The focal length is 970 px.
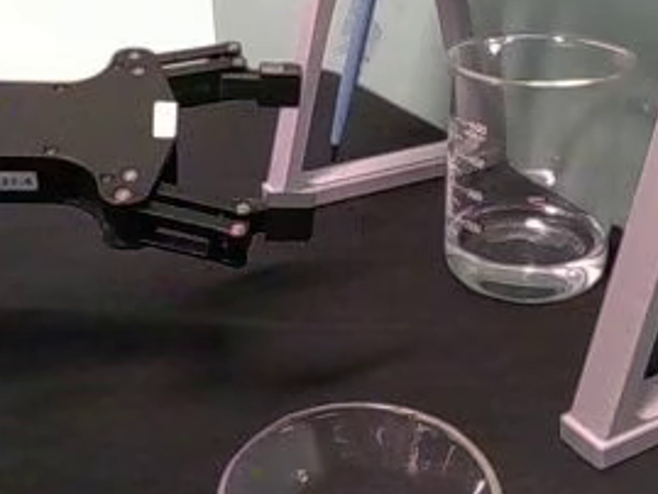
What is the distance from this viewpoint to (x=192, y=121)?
75.4cm

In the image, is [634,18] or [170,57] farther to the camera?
[634,18]

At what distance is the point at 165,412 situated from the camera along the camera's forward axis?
1.356 feet

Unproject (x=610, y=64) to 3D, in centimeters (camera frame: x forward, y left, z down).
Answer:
(48.6, -14.3, -9.2)

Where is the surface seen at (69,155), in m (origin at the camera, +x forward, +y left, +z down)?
(0.352, 0.093, -0.033)

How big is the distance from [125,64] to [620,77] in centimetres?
22.5

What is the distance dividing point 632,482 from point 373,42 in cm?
48.3

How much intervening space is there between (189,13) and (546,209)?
0.683 meters

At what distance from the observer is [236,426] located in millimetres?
403

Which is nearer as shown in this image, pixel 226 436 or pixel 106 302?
pixel 226 436

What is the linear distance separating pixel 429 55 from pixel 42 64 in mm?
484

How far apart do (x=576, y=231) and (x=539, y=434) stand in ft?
0.427

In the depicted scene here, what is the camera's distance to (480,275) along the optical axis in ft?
1.627

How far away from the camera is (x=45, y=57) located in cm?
101.9

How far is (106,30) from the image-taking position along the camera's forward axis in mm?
1032

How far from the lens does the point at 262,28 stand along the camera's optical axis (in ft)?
3.171

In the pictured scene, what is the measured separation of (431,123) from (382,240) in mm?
204

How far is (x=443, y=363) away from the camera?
441mm

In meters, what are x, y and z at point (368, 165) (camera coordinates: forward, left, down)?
(0.628, -0.026, -0.053)

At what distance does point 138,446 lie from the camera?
1.291ft
